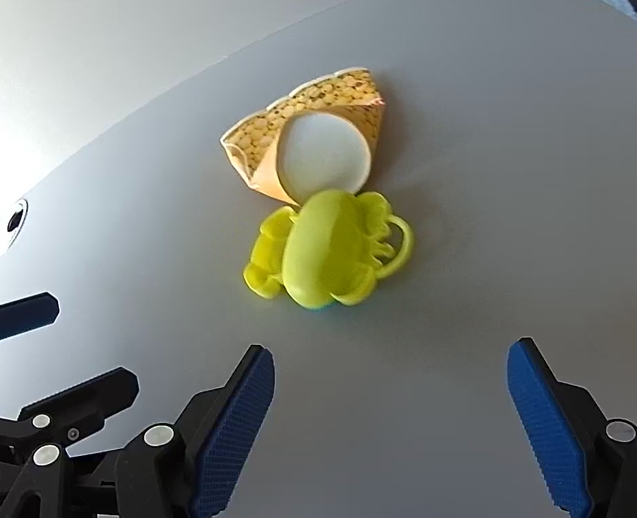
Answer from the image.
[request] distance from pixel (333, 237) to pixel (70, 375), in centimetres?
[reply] It comes to 19.0 centimetres.
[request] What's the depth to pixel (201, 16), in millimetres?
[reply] I'd say 309 millimetres.
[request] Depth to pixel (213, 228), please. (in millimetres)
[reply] Close to 240 millimetres.
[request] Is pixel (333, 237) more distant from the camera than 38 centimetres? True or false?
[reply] False.
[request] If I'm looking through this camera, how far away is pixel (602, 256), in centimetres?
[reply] Estimated at 15.8 centimetres.
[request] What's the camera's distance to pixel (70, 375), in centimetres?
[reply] Around 22.3 centimetres.
